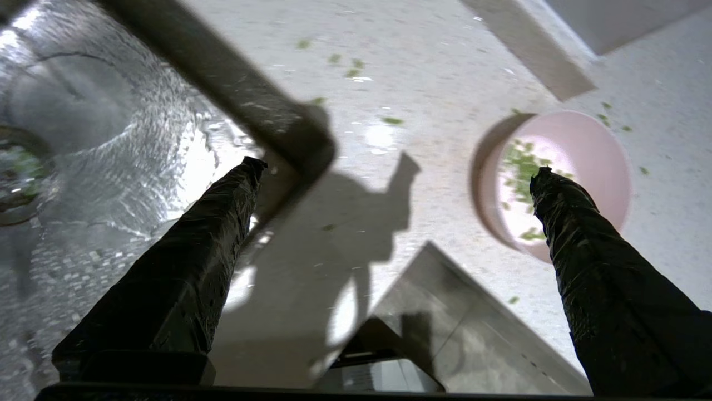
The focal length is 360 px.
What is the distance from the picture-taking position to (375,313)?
29.5 cm

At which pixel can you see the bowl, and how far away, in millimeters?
(607,167), 321 millimeters

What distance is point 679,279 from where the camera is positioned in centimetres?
36.8

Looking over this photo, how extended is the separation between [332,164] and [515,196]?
0.540 feet

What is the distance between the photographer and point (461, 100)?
0.316 metres

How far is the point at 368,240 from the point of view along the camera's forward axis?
0.293m

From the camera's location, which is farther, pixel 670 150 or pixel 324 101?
pixel 670 150

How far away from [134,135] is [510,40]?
0.324 meters

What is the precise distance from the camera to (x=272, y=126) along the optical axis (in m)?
0.291

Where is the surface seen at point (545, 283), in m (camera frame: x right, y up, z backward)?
(0.168, -0.069, -0.332)

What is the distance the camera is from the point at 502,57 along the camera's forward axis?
323mm

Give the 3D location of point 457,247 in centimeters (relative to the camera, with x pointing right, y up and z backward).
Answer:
(8.2, -3.4, -31.2)

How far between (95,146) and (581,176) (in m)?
0.413

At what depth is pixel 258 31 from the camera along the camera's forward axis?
0.276m

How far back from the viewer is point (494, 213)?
0.307m
